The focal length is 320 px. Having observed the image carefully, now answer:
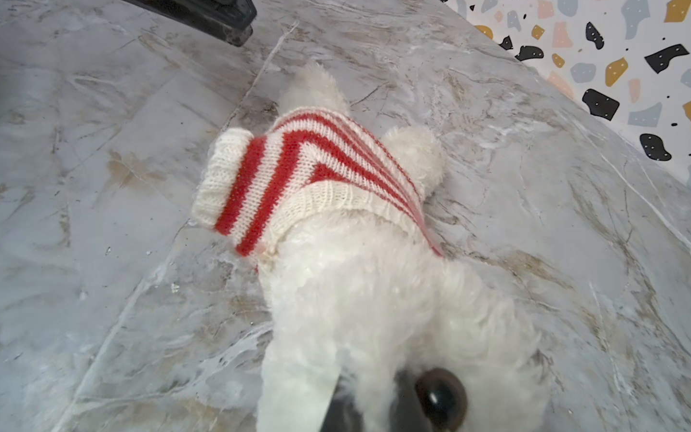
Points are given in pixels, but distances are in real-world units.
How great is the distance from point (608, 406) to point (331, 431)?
0.271 meters

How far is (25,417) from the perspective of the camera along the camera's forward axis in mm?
195

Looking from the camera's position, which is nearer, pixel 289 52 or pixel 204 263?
pixel 204 263

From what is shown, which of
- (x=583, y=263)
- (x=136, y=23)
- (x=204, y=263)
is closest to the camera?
(x=204, y=263)

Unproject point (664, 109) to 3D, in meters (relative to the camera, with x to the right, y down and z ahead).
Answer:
(0.469, -0.147, 0.429)

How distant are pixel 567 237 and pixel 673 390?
13.5 centimetres

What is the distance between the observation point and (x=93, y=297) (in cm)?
23.1

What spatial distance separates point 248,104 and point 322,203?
0.826ft

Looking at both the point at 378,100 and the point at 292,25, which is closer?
the point at 378,100

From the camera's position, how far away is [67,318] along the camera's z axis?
0.223 meters

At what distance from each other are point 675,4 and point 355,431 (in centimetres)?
62.0

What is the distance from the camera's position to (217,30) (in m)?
0.210

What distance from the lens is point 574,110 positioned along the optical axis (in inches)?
18.62

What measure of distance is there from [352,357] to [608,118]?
0.616 m

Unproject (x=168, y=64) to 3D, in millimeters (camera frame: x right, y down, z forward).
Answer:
(-199, -162, 377)

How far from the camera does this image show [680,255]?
0.331 m

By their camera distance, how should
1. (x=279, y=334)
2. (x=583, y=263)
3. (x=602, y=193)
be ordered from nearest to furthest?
1. (x=279, y=334)
2. (x=583, y=263)
3. (x=602, y=193)

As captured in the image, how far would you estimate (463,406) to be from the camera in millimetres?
91

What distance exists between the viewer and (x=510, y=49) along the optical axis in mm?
586

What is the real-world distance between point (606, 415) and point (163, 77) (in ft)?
1.619

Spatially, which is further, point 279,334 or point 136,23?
point 136,23

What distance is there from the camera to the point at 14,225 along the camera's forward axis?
251 mm

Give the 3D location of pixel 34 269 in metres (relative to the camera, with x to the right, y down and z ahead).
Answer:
(-0.202, 0.032, 0.236)
